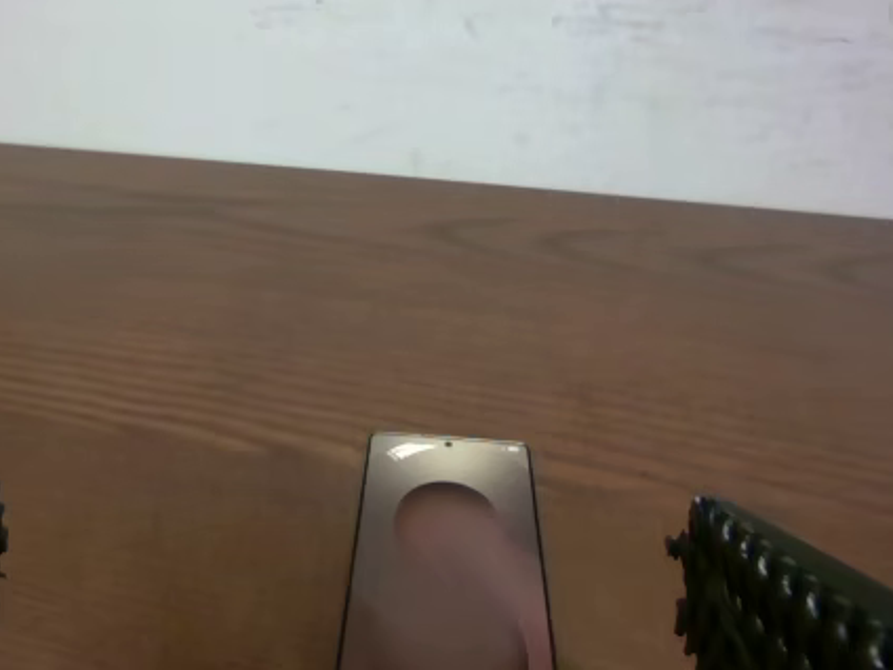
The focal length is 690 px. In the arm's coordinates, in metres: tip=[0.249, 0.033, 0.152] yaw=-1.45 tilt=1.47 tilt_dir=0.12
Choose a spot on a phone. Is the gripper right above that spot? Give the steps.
Phone: at (445, 597)
Where the gripper would land: below the image
Gap right in the image ≈ 0.041 m
Gap up in the image ≈ 0.104 m
Image right, in the arm's axes = (cos(yaw), sin(yaw)) = (cos(-1.45), sin(-1.45)) = (0.121, -0.993)
Image up, in the arm's axes = (-sin(yaw), cos(yaw)) = (0.993, 0.121)
Move = gap right × image right + gap up × image up = 0.041 × (0.121, -0.993) + 0.104 × (0.993, 0.121) = (0.108, -0.028) m
New position = tip + move = (0.249, 0.033) + (0.108, -0.028) = (0.357, 0.005) m
Distance to move = √(0.108² + (-0.028)²) = 0.112 m
Lined up (within 0.02 m)? 0.112 ≥ 0.02, so no
